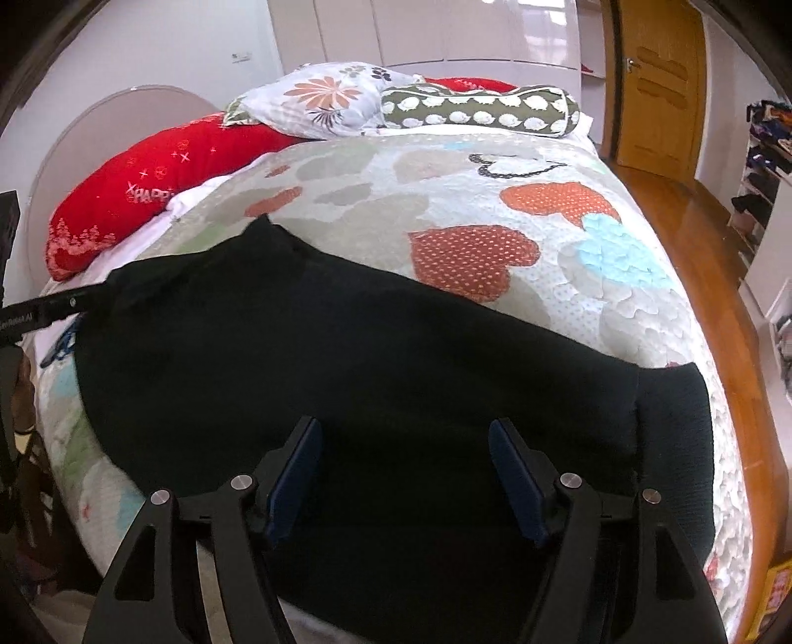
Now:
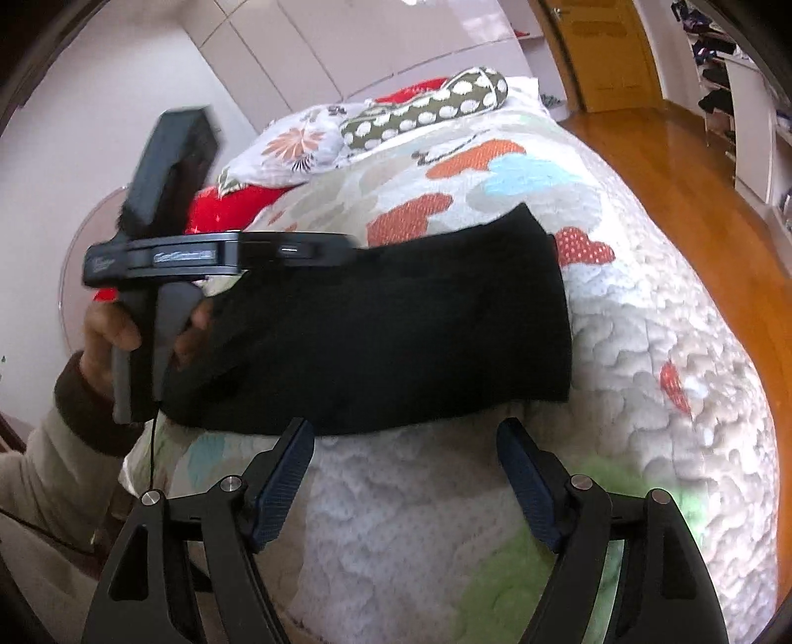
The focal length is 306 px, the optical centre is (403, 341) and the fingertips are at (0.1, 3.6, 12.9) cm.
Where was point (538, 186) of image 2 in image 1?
[639, 280]
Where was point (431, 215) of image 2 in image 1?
[513, 265]
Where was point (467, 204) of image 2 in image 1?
[560, 270]
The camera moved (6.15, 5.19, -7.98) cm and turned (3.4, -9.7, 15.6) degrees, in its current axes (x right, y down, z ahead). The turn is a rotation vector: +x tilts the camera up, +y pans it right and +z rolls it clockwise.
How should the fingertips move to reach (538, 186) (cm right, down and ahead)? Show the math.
Match in image 1: (639, 280)
Lens distortion: too large to triangulate
Depth by eye ≈ 22.1 cm
Right of the camera ≈ 11.8 cm
Down from the camera ≈ -13.5 cm
From the fingertips = (right, down, depth) - fingertips = (11.8, -13.5, 22.1) - (0.1, 3.6, 12.9) = (11.7, -17.1, 9.2) cm
If I closed now, would that point be between the fingertips? no
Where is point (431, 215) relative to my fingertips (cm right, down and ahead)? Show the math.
Match in image 1: (513, 265)
Lens distortion: small
With the camera's turn undone = (513, 265) rotated by (-3.4, 9.7, -15.6) degrees = (548, 244)
Parallax in x = 548 - 431 = 117 px
Pixels from centre = 548 - 403 = 145 px
Depth = (focal length * move right - pixels from centre * move ahead) / parallax = (306 * 6.15 - 145 * (-7.98)) / 117 = (1881.9 - (-1157.1)) / 117 = 3039 / 117 = 26.0 cm
Right of the camera ≈ 2.6 cm
Down from the camera ≈ -11.5 cm
From the fingertips = (right, down, depth) - fingertips = (2.6, -11.5, 26.0) - (0.1, 3.6, 12.9) = (2.5, -15.1, 13.1) cm
If I closed now, would that point be between the fingertips? no
